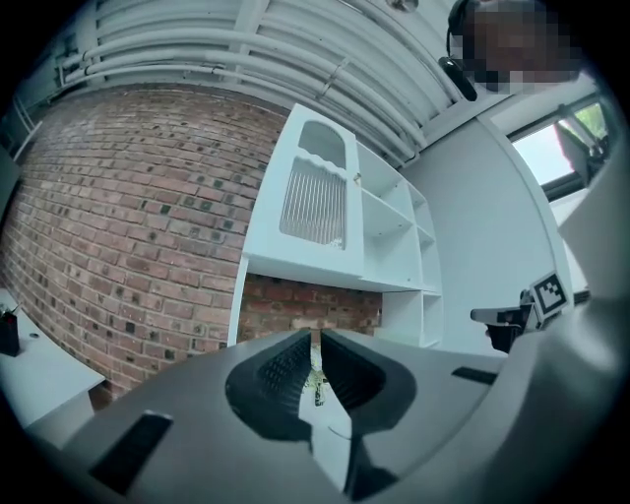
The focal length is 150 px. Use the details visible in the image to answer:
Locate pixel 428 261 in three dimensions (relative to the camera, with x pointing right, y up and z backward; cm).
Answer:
(71.8, -5.5, -79.6)

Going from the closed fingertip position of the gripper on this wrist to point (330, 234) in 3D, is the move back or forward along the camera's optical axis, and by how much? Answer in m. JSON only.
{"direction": "forward", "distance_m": 0.265}

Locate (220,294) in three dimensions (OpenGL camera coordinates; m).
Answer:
(-0.352, -0.159, -0.493)

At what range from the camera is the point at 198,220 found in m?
0.509

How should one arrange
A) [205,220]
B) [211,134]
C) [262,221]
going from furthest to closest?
[211,134] → [205,220] → [262,221]

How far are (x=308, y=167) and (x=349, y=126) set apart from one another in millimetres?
1084

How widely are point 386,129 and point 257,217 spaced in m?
1.375

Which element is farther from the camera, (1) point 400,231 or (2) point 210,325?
(1) point 400,231

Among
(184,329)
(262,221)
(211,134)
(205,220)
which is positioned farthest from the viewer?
(211,134)

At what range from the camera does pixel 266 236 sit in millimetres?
292

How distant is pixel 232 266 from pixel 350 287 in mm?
506

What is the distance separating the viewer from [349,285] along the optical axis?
1.920 feet

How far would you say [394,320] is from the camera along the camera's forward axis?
0.653m

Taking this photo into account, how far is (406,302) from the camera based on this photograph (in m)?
0.622

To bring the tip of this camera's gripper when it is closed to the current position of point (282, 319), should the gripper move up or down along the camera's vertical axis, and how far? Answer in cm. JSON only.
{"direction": "down", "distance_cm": 22.4}

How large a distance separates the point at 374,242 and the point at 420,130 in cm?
135.0

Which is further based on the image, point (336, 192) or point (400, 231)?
point (400, 231)

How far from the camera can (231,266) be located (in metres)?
0.538

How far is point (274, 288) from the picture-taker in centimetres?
59.2

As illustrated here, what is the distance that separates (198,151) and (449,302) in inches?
72.47

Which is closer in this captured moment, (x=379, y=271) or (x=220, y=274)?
(x=220, y=274)

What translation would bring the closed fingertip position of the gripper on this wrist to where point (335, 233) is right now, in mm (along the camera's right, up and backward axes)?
(47, 103, -273)

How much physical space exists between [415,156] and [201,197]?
1757 mm

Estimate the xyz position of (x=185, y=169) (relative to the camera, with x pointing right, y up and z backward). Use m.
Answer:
(-0.598, 0.387, -0.510)

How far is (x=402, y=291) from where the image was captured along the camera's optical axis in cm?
65.8

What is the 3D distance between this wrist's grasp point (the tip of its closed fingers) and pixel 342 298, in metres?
0.666

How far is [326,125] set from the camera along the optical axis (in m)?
0.505
